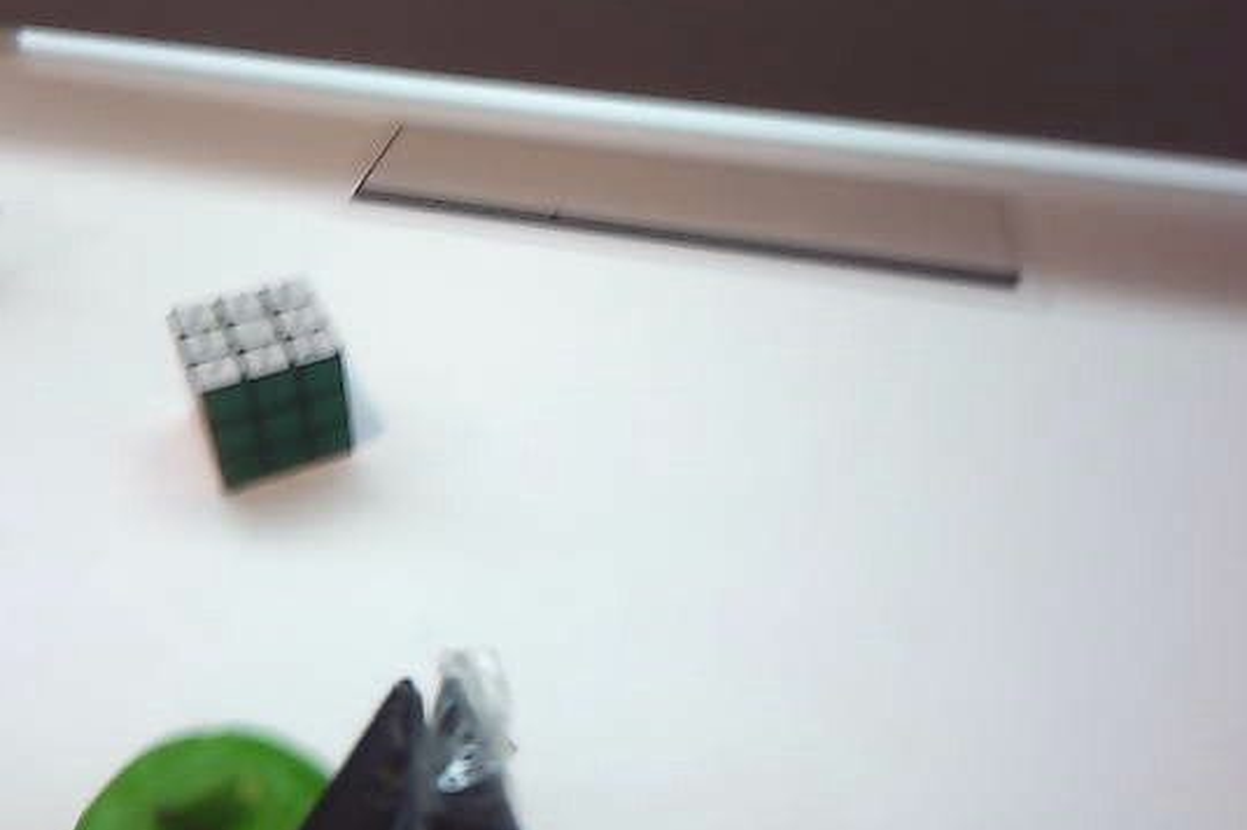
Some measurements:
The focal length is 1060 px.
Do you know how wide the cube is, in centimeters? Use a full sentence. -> The breadth of the cube is about 5.8 cm.
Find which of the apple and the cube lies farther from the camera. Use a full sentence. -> From the camera's viewpoint, the farther of the apple and the cube is the cube.
